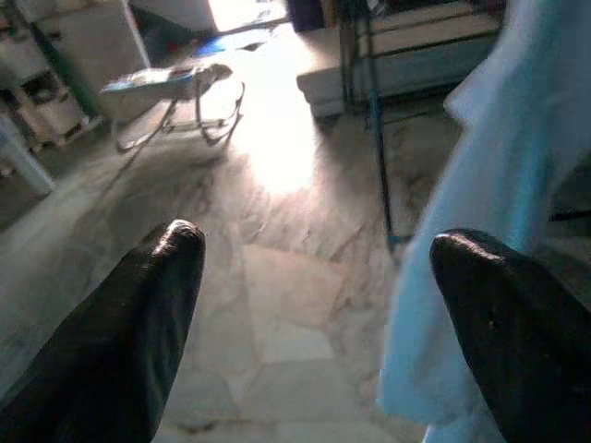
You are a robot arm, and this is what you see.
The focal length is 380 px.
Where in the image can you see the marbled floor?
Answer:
[276, 304]
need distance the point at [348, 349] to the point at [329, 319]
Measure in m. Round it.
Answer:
0.08 m
